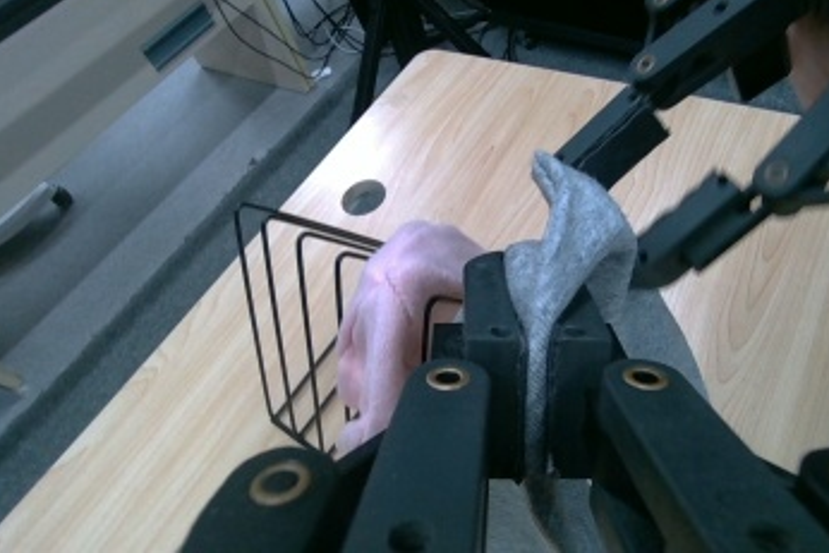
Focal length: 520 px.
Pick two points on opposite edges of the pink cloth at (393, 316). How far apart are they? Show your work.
True span ~ 11.1 cm
Edge pixels: (344, 400), (446, 226)
Apparent span = sqrt((446 - 344)**2 + (400 - 226)**2) = 202 px
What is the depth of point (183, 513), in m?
0.403
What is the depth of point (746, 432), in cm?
35.9
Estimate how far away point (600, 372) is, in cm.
7.8
